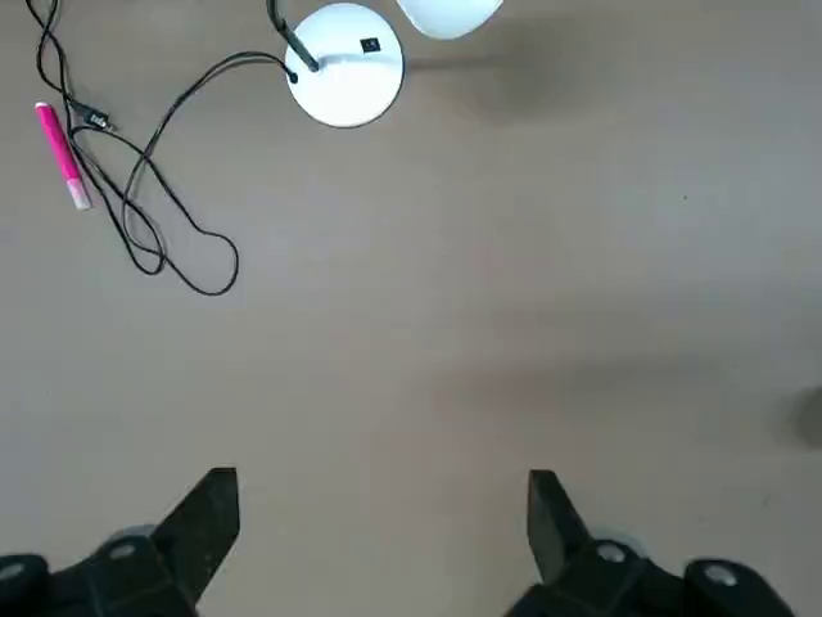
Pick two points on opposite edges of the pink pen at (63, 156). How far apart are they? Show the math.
Physical span ~ 13.4 cm
Edge pixels: (42, 102), (84, 209)
Apparent span = sqrt((84 - 42)**2 + (209 - 102)**2) = 115 px
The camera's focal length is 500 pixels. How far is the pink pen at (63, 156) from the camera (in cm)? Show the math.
Distance = focal length * physical span / apparent span = 500 * 13.4 / 115 = 58.3 cm
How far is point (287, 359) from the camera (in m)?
0.632
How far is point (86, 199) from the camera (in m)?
0.619
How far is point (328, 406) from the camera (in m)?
0.636
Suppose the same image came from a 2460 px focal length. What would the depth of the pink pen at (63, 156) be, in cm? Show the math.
Distance = focal length * physical span / apparent span = 2460 * 13.4 / 115 = 286.6 cm
